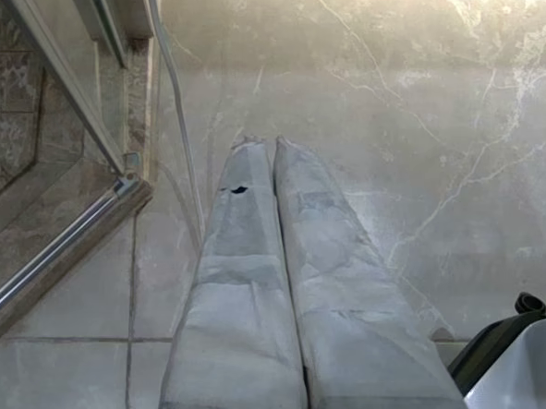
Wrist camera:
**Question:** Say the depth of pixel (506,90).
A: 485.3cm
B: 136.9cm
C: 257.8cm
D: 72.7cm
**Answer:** D

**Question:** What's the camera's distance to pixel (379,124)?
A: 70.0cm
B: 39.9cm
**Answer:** A

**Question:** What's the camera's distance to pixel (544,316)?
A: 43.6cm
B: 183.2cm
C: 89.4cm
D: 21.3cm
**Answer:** A

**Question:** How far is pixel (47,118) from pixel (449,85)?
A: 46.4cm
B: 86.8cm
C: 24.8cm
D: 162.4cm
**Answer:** A

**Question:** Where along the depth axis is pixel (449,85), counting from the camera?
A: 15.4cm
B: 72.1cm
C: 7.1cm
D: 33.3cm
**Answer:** B

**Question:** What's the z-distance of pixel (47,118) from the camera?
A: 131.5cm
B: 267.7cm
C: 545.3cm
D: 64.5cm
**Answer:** D

